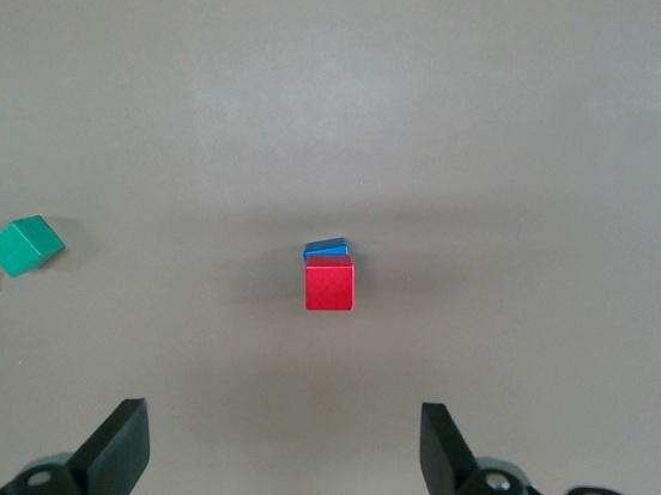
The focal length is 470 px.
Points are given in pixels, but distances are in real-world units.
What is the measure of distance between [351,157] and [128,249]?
29.5 cm

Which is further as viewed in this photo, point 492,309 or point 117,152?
point 492,309

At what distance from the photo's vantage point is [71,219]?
0.557 m

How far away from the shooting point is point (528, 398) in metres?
0.611

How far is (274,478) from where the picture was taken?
0.636 meters

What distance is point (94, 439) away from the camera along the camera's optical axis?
12.2cm

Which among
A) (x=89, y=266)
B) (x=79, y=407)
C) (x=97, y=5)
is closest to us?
(x=97, y=5)

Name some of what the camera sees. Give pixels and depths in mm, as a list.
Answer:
- blue block (326,248): 523 mm
- red block (329,283): 473 mm

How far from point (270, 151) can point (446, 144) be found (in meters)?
0.205

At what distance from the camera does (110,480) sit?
123 millimetres

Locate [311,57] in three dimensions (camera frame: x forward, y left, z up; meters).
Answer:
(0.519, 0.021, 0.214)

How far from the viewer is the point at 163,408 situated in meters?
0.612

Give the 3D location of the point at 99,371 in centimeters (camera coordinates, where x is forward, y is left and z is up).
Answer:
(60.0, 30.3, -16.3)

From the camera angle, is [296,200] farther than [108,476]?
Yes

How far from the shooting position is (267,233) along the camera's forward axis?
562mm

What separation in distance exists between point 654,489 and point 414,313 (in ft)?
1.380

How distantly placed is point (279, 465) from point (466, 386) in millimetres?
274

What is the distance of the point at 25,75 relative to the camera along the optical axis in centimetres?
52.0
